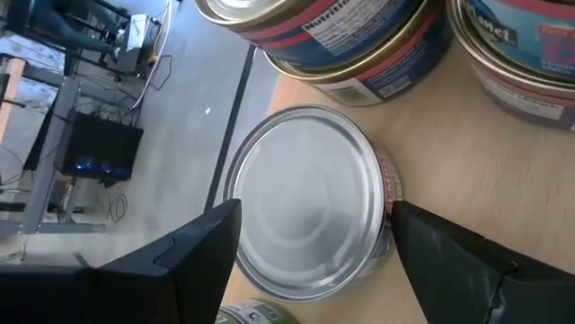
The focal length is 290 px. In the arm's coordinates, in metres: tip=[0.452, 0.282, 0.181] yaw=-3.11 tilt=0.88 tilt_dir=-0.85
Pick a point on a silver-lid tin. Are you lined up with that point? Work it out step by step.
Silver-lid tin: pixel (310, 211)
Going straight down, the gripper lands at: (318, 216)
Error right in the image: about -0.004 m
Error up in the image: about 0.002 m
Image right, in the arm's axes = (cos(yaw), sin(yaw)) = (cos(-3.11), sin(-3.11)) = (-1.000, -0.032)
Image up, in the arm's axes = (-sin(yaw), cos(yaw)) = (0.032, -1.000)
Move = error right * image right + error up * image up = -0.004 * (-1.000, -0.032) + 0.002 * (0.032, -1.000) = (0.004, -0.002) m
New position = tip + move = (0.452, 0.282) + (0.004, -0.002) = (0.456, 0.280) m
Distance to move = sqrt(0.004^2 + (-0.002)^2) = 0.004 m
Lined up (within 0.02 m)? 0.004 < 0.02, so yes
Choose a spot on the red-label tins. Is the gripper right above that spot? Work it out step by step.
Red-label tins: pixel (350, 41)
Going straight down, the gripper lands at: (318, 216)
Error right in the image: about 0.026 m
Error up in the image: about 0.055 m
Image right, in the arm's axes = (cos(yaw), sin(yaw)) = (cos(-3.11), sin(-3.11)) = (-1.000, -0.032)
Image up, in the arm's axes = (-sin(yaw), cos(yaw)) = (0.032, -1.000)
Move = error right * image right + error up * image up = 0.026 * (-1.000, -0.032) + 0.055 * (0.032, -1.000) = (-0.024, -0.056) m
New position = tip + move = (0.452, 0.282) + (-0.024, -0.056) = (0.428, 0.226) m
Distance to move = sqrt((-0.024)^2 + (-0.056)^2) = 0.061 m
Lined up (within 0.02 m)? 0.061 >= 0.02, so no
